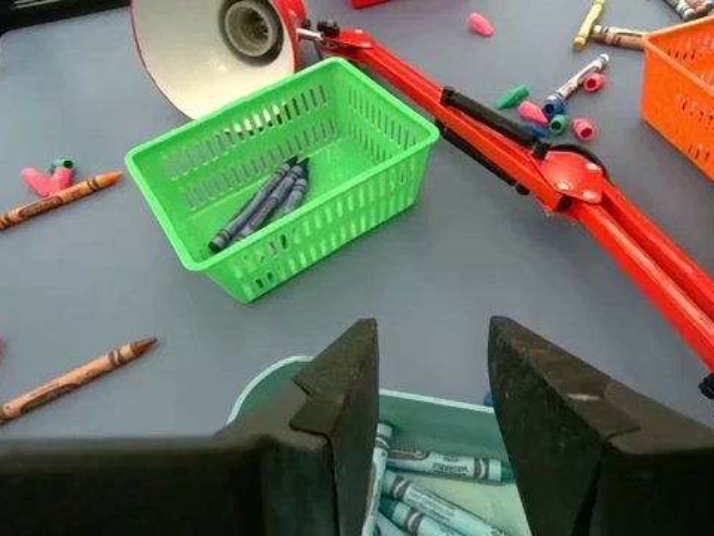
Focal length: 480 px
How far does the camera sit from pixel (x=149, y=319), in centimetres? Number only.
28.7
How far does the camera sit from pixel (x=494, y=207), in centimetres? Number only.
30.3
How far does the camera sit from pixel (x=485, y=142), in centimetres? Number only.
29.1
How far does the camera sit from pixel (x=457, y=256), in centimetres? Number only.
28.4
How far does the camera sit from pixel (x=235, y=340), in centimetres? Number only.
27.0
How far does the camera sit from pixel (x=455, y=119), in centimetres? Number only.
30.8
